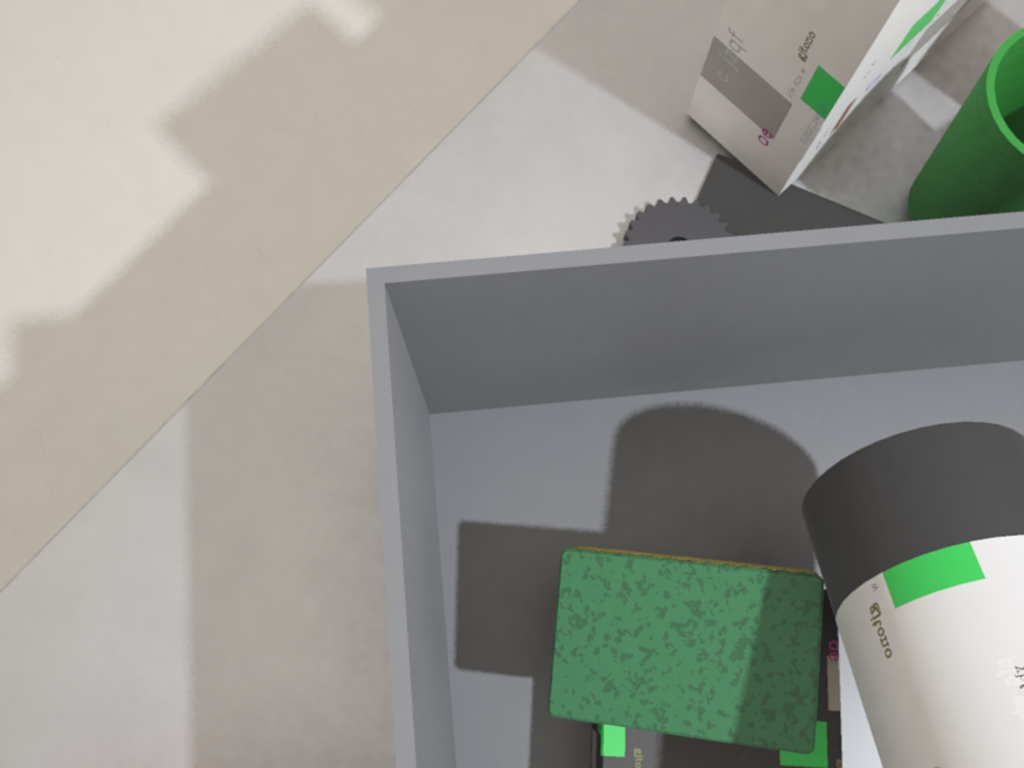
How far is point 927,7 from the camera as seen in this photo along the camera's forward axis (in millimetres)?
370

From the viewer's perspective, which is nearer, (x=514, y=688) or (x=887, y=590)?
(x=887, y=590)

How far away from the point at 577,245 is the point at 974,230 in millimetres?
207

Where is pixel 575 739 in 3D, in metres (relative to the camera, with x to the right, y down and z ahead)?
(0.026, 0.145, 0.400)

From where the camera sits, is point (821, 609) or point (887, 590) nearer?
point (887, 590)

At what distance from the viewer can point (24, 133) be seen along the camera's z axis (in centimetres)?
125.2

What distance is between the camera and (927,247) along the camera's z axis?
28.5 cm

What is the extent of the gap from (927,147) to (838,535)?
248 millimetres

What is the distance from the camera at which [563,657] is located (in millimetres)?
342

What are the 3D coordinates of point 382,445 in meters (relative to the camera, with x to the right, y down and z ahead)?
(-0.034, 0.016, 0.260)

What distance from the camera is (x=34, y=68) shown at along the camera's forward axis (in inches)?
50.18

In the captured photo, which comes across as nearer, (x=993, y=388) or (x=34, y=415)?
(x=993, y=388)

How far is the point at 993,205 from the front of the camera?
399mm

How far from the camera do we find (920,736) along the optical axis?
0.871ft

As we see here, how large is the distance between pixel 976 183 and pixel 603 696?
0.823 feet

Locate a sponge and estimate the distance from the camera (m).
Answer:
(688, 647), 0.333 m

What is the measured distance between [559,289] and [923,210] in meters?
0.236

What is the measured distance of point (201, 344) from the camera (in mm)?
1184
